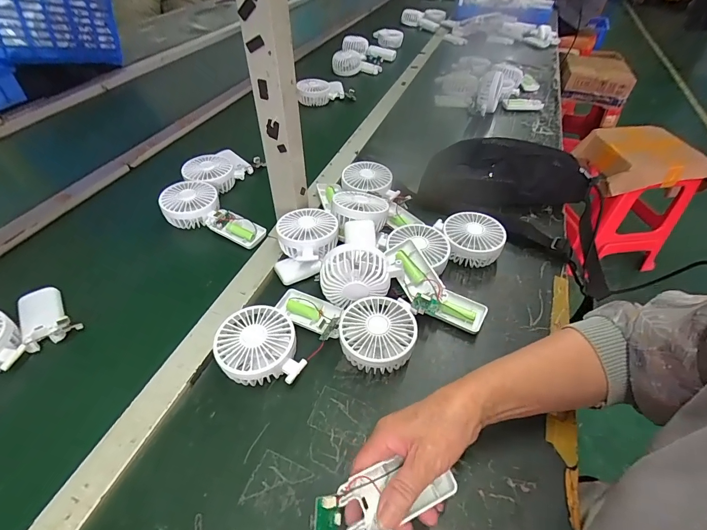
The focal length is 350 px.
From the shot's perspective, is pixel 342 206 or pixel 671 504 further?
pixel 342 206

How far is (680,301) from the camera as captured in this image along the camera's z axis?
0.996 ft

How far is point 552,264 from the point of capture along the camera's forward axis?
1.679ft

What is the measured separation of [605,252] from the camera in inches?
53.33

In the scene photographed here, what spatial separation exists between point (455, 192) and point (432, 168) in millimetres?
57

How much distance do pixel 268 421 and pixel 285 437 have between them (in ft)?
0.08

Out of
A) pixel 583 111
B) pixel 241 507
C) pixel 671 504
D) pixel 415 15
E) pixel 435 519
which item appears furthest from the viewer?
pixel 583 111

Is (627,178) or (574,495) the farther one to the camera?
(627,178)

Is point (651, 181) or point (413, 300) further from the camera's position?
point (651, 181)

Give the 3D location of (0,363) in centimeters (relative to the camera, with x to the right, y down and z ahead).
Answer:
(-39.1, 10.9, 39.3)

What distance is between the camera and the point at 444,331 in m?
0.45

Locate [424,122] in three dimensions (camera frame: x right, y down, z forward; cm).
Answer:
(16.2, -32.3, 80.6)

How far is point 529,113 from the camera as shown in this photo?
851mm

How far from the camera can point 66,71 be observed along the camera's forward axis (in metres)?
0.94

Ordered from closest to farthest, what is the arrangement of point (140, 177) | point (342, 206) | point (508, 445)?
point (508, 445), point (342, 206), point (140, 177)

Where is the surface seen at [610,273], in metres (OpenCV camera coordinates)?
(1.049, 0.036, 1.448)

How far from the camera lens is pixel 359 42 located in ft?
3.77

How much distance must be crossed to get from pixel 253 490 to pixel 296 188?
1.244 ft

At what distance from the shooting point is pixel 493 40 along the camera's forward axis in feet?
4.21

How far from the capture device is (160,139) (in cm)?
75.0

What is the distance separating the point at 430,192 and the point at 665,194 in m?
1.23

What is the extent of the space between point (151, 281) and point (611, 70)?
1978 millimetres

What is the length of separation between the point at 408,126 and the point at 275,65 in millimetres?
462
